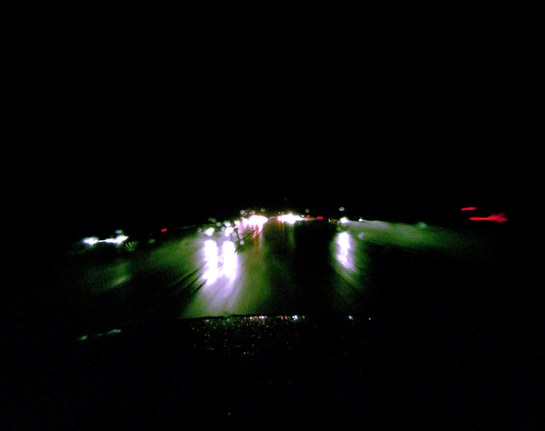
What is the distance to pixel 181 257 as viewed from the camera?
28.3 feet

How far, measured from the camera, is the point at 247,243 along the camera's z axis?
1219 cm

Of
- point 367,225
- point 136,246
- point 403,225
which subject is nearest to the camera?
point 136,246

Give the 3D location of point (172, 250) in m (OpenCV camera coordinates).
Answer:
(-5.72, 1.86, 10.87)

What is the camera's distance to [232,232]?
622 inches

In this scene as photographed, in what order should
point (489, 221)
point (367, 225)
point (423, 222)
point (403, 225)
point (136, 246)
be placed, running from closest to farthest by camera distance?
point (136, 246), point (489, 221), point (423, 222), point (403, 225), point (367, 225)

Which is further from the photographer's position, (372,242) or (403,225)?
(403,225)

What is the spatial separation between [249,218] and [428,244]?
6430 cm

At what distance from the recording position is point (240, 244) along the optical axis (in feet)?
39.5

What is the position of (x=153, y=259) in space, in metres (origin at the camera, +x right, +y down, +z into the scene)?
(-5.39, 1.86, 8.58)

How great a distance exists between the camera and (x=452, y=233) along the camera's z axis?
11.7 metres

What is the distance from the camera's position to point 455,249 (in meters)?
8.14

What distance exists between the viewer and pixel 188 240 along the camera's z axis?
50.2 ft

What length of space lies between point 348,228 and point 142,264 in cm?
1841

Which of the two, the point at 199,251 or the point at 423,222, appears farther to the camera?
the point at 423,222

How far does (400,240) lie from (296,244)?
606 cm

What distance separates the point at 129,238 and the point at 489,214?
40.8 feet

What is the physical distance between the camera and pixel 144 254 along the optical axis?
32.3ft

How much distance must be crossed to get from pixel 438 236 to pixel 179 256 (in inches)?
619

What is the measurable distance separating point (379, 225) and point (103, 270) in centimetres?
2183

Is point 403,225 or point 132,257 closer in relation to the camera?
point 132,257

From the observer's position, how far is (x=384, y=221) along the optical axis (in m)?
19.4

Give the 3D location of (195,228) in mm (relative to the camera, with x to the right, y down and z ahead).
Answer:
(-13454, 1892, 33152)
